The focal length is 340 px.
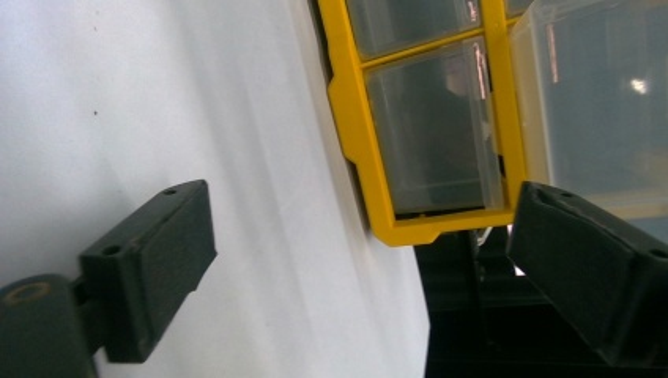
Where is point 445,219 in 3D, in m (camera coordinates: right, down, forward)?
(0.082, 0.022, 0.249)

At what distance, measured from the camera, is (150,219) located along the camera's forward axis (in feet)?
0.22

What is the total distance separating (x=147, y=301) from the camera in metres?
0.06

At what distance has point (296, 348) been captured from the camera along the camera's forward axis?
0.16m

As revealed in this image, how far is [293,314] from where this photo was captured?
0.16 meters

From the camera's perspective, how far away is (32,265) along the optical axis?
0.07 meters

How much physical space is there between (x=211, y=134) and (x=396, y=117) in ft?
0.50

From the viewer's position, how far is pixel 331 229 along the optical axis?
21.9cm

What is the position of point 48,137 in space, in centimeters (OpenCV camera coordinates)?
(-6.5, -1.2, 7.8)

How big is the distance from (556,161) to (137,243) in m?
0.23

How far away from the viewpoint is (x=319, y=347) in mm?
181

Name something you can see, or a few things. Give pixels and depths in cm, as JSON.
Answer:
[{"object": "pulled-out drawer", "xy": [597, 95], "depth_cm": 19.0}]

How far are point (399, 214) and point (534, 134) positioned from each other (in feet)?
0.35

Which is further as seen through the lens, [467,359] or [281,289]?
[467,359]

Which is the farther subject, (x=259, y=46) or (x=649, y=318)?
(x=259, y=46)

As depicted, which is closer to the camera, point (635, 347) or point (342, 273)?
point (635, 347)

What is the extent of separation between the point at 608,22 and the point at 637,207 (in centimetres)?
10.7

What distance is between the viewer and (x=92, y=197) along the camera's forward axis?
3.35 inches
